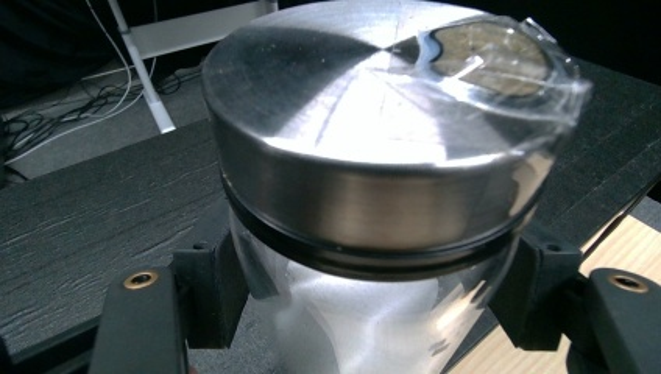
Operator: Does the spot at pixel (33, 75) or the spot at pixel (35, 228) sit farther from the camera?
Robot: The spot at pixel (33, 75).
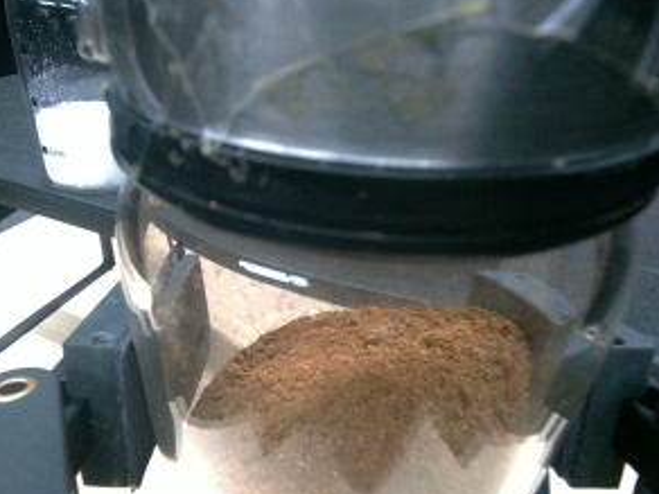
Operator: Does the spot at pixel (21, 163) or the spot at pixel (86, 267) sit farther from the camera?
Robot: The spot at pixel (86, 267).
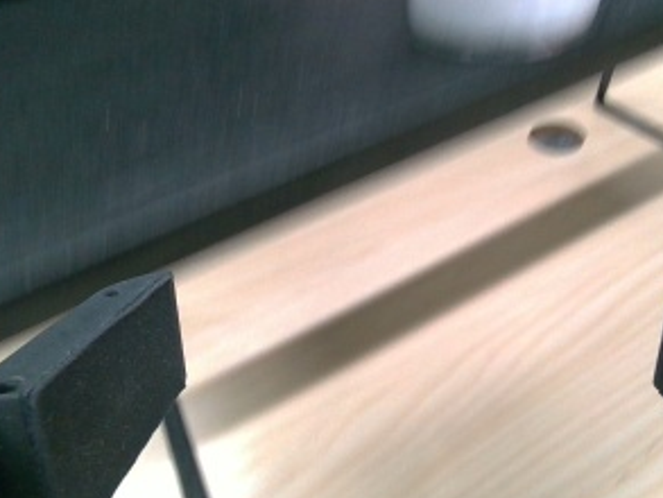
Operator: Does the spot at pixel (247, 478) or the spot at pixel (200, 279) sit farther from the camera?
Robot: The spot at pixel (200, 279).
